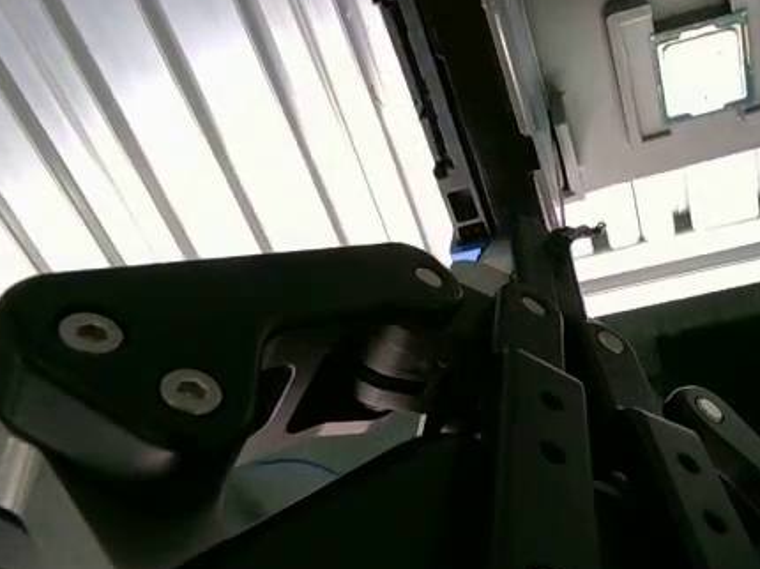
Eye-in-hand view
Edge to edge, the processor chip at pixel (702,62) spans 33 millimeters.
The distance between the lens and the processor chip at pixel (702,62) is 272 millimeters.
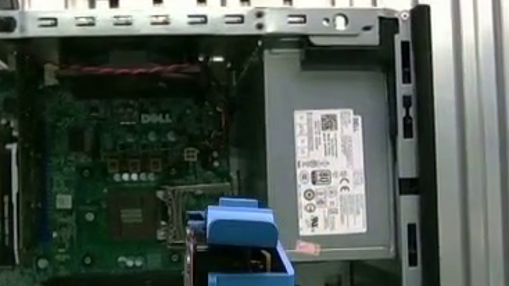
Edge to edge, the white sticker at pixel (330,186) spans 42 millimeters.
The distance between the lens and the motherboard at pixel (75,181) is 473 millimeters.
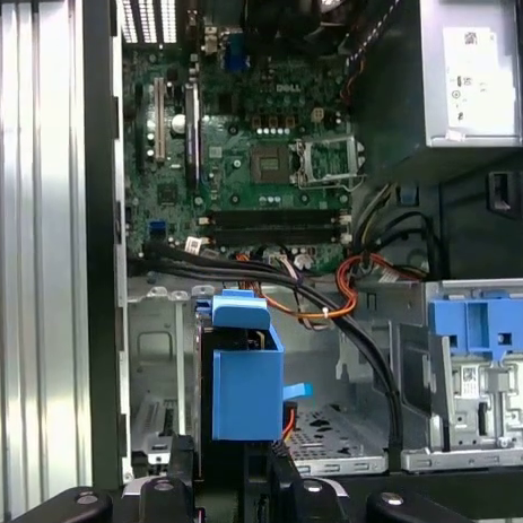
The distance between the lens and the motherboard at pixel (243,155) is 476 millimeters.
